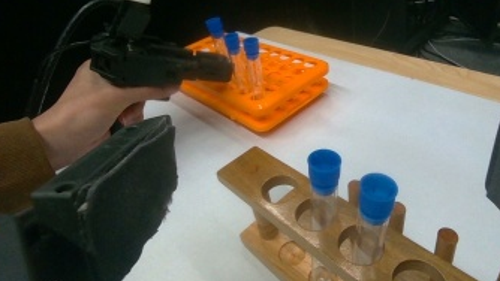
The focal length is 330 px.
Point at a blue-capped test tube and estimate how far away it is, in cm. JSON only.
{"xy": [377, 187], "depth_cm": 14.1}
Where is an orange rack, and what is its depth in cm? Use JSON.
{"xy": [294, 72], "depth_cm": 40.8}
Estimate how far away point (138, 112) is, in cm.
34.6
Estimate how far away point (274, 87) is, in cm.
38.4
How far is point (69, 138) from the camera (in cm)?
30.0
